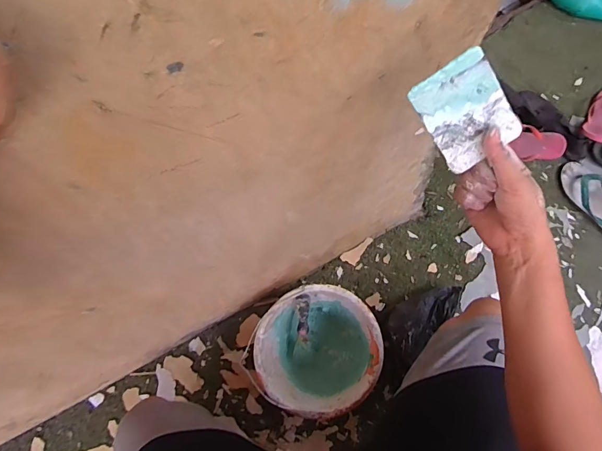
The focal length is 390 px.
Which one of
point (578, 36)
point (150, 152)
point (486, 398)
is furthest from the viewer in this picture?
point (578, 36)

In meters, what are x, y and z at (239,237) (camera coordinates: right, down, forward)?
(-0.099, 0.020, 0.662)

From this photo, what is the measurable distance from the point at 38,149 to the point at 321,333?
72.9 centimetres

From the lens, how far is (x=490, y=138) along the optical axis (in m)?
0.381

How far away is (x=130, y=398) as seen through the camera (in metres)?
0.959

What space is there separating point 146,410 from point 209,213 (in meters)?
0.483

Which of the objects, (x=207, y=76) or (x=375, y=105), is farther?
(x=375, y=105)

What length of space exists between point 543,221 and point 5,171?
1.650 ft

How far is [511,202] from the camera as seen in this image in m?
0.389

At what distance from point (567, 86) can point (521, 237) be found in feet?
3.367

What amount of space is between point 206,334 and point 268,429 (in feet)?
0.866

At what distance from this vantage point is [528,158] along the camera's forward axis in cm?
103.7

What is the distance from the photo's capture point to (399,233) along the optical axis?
99.5 centimetres

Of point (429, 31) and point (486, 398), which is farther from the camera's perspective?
point (486, 398)

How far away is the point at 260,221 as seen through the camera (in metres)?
0.650

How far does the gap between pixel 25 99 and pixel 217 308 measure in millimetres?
634

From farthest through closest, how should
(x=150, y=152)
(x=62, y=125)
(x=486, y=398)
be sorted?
(x=486, y=398), (x=150, y=152), (x=62, y=125)

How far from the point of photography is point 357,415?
879 millimetres

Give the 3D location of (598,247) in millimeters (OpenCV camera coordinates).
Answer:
(756, 56, 930)

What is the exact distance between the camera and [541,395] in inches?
15.08

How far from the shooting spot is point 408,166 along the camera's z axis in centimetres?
76.1

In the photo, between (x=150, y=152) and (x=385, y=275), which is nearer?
(x=150, y=152)

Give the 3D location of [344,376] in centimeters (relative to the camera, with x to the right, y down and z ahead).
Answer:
(10.0, 34.1, 87.9)
